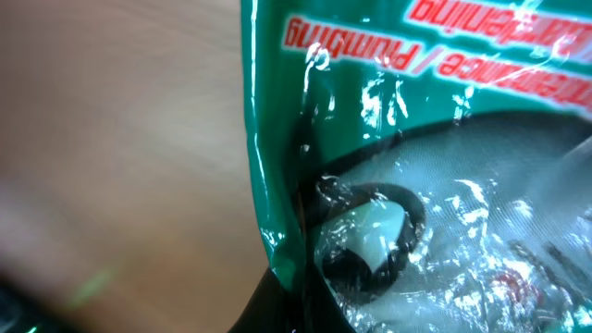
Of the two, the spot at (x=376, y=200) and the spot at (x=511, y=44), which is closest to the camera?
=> The spot at (x=511, y=44).
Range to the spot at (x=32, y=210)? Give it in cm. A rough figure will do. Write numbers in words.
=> Twenty-three centimetres.
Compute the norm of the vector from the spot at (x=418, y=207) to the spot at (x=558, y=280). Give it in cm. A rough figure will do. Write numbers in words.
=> Five centimetres.
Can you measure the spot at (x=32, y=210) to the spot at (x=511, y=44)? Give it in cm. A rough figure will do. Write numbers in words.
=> Thirty-one centimetres.
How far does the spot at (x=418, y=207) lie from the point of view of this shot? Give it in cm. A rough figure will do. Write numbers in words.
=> Ten centimetres.
